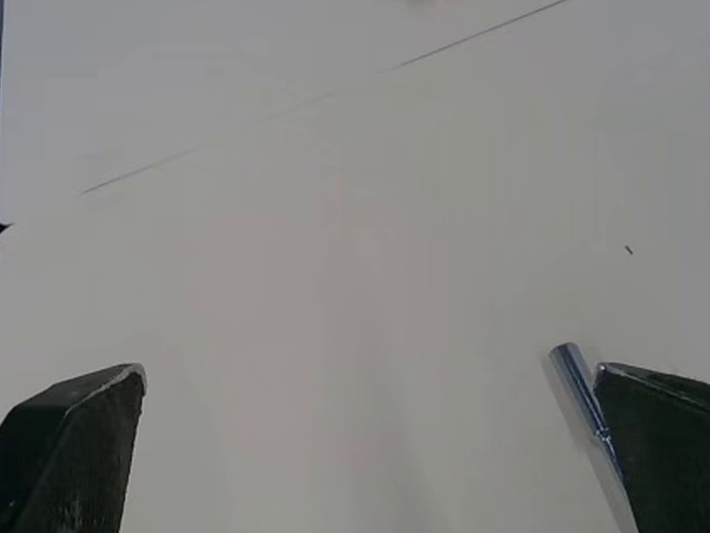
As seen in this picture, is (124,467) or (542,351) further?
(542,351)

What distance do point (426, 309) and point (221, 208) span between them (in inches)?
4.78

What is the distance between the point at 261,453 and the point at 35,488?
0.626ft

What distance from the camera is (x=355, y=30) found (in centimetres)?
36.6

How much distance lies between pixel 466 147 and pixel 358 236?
0.064 meters

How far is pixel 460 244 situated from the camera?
27.3 cm

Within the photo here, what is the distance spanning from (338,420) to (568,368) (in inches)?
3.33

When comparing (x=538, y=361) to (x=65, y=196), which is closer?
(x=538, y=361)

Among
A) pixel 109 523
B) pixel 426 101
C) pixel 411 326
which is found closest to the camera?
pixel 109 523

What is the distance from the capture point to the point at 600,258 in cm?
25.3

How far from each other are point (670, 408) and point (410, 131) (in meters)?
0.247

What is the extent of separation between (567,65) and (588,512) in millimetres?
202

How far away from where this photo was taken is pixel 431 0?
1.186 feet

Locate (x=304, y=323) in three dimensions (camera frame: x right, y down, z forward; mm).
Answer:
(-21, 24, 271)

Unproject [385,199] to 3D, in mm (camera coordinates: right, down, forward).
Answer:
(13, -29, 297)

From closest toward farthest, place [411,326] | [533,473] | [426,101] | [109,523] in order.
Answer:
[109,523] < [533,473] < [411,326] < [426,101]

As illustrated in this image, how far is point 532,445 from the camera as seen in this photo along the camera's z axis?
0.221 metres

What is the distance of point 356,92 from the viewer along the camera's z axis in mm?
341

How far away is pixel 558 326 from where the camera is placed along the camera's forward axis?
24.2 cm

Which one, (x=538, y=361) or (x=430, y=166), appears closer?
(x=538, y=361)

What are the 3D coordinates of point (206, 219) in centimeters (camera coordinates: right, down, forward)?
(-7.3, -2.3, 32.0)

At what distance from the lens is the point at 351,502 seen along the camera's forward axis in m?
0.226

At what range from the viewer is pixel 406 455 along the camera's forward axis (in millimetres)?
230
